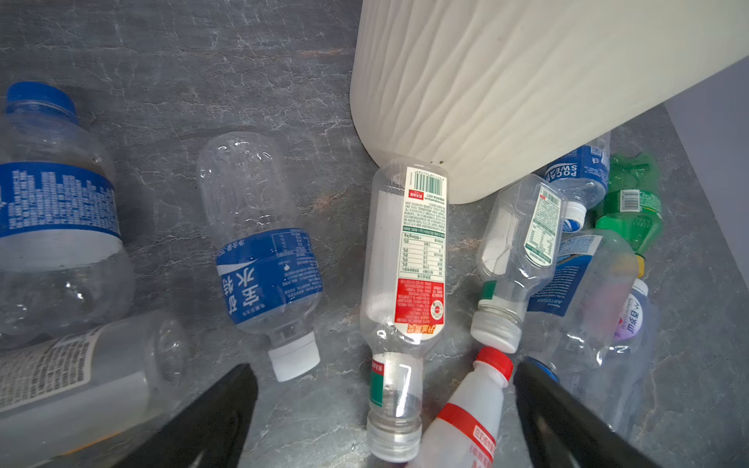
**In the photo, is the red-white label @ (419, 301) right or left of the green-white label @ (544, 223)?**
left

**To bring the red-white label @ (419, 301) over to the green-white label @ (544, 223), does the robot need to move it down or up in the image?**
up

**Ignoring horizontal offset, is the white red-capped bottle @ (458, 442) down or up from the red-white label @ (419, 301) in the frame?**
down

